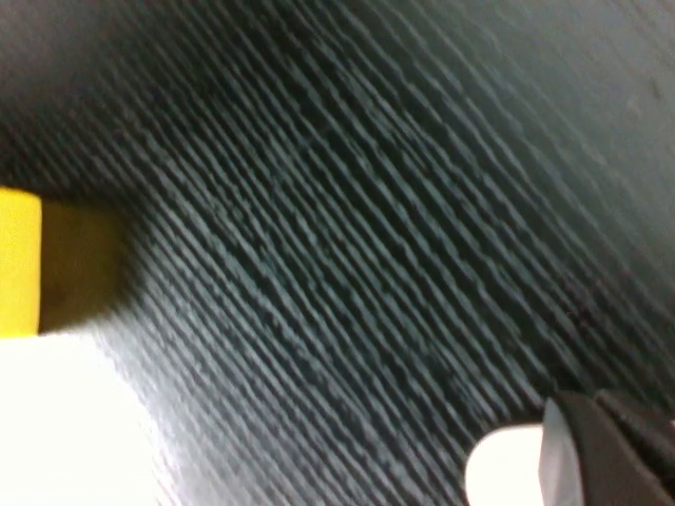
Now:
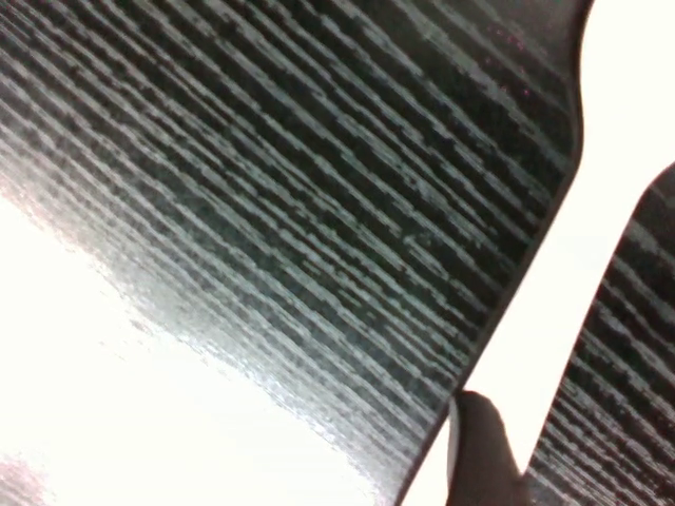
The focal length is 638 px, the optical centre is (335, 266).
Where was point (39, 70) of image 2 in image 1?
[423, 198]
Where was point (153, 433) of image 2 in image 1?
out of view
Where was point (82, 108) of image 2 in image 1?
[452, 237]
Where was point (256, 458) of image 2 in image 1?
out of view
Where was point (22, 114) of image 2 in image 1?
[395, 232]
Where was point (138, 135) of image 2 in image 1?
[497, 270]
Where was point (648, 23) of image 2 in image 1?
out of view
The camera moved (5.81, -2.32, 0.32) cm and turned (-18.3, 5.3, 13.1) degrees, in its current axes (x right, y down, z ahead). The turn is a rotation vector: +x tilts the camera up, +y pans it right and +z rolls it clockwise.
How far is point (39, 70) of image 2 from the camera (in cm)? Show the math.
Same point in image 1: (423, 198)
Lens distortion: small
Without the rotation = (423, 198) rotated by (18.3, -5.3, -13.1) degrees = (325, -34)
Disparity in x = 325 − 39 = 286 px
Pixels from centre = 325 − 335 = -10 px
Depth = (focal length × move right − pixels from centre × move ahead) / disparity = (638 × 5.81 − (-10) × 0.32) / 286 = (3706.78 − (-3.2)) / 286 = 3709.98 / 286 = 13.0 cm
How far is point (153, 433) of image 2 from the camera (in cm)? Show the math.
Same point in image 1: out of view, so can't triangulate
Estimated depth ≈ 15.3 cm
